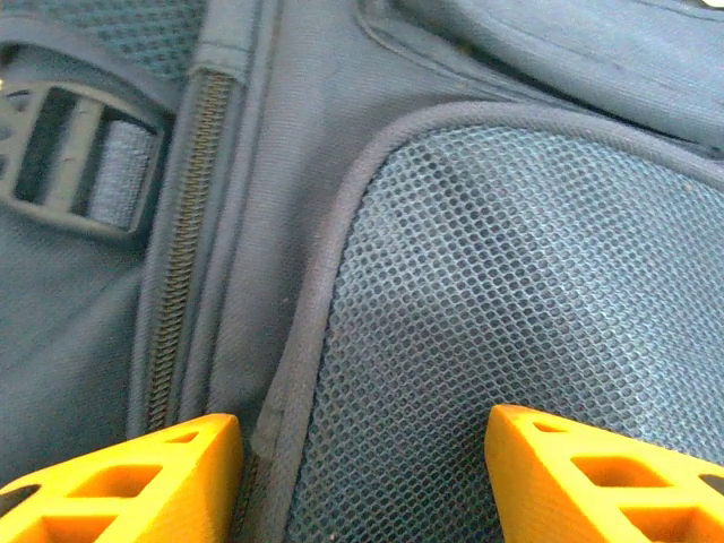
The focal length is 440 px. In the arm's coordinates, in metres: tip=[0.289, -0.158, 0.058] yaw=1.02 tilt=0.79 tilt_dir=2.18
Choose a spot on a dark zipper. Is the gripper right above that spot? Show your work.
Dark zipper: pixel (215, 91)
Where the gripper would land: (367, 435)
Offset right in the picture ≈ -0.036 m
Offset up in the picture ≈ 0.073 m
Picture right, in the arm's axes = (cos(yaw), sin(yaw)) = (cos(1.02), sin(1.02)) = (0.523, 0.852)
Picture up, in the arm's axes = (-sin(yaw), cos(yaw)) = (-0.852, 0.523)
Move = offset right × picture right + offset up × picture up = -0.036 × (0.523, 0.852) + 0.073 × (-0.852, 0.523) = (-0.081, 0.008) m
Goal = tip + move = (0.289, -0.158) + (-0.081, 0.008) = (0.208, -0.150) m
Length of the move = √((-0.081)² + 0.008²) = 0.081 m
Lined up (within 0.02 m)? 0.081 ≥ 0.02, so no
